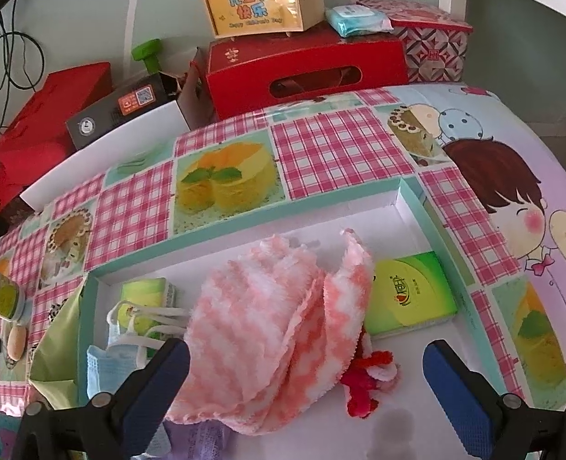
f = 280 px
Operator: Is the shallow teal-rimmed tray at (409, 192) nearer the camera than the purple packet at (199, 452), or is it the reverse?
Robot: The purple packet
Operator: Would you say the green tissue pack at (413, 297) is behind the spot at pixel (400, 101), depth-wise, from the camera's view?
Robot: Nope
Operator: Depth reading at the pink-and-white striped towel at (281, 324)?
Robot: 15.3 cm
